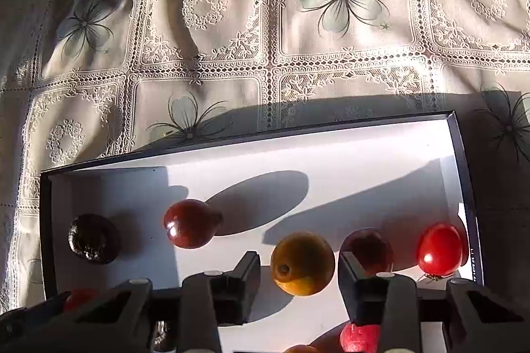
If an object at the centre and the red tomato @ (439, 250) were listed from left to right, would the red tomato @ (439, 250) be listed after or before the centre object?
after

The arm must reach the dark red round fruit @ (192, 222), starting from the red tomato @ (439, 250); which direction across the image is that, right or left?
left

